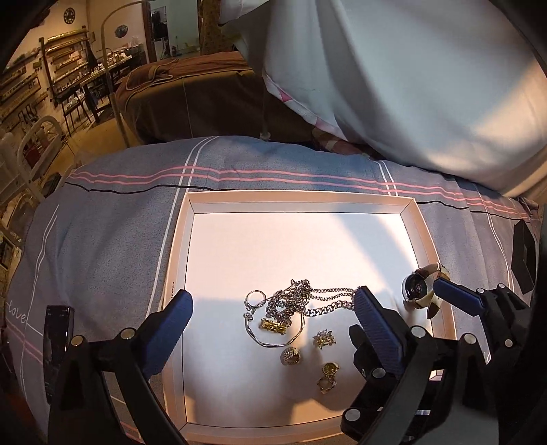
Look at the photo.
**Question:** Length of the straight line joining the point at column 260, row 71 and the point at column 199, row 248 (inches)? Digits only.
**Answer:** 15.3

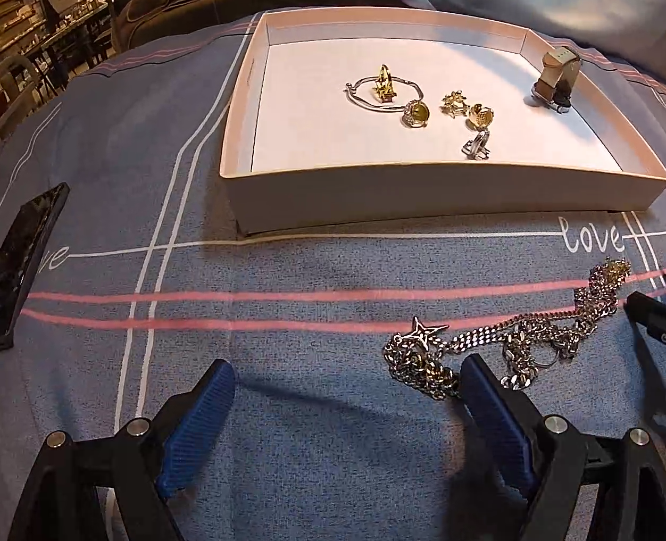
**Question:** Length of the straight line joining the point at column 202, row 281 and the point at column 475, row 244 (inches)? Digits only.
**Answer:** 5.2

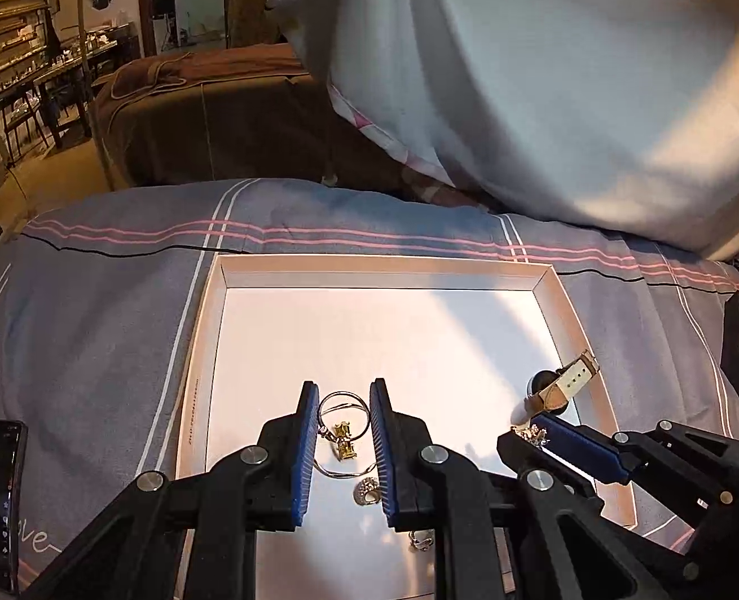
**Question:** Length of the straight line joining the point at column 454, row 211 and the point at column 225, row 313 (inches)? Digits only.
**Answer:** 10.4

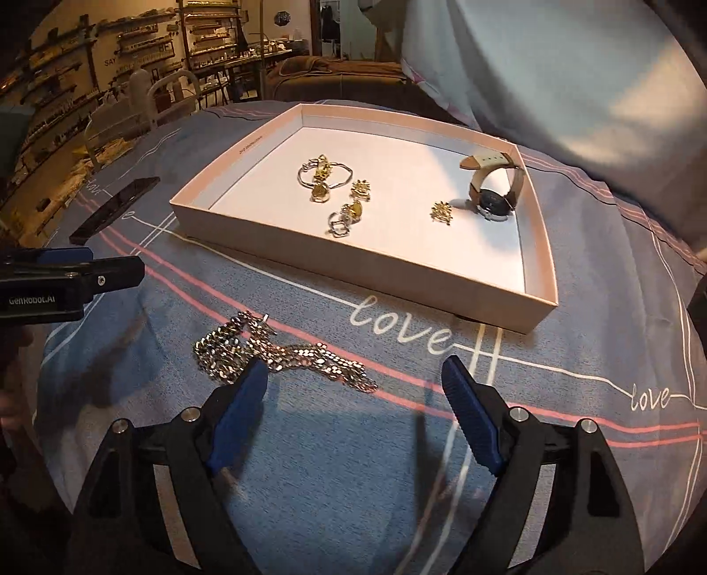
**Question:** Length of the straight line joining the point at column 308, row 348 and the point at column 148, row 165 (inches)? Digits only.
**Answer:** 18.1

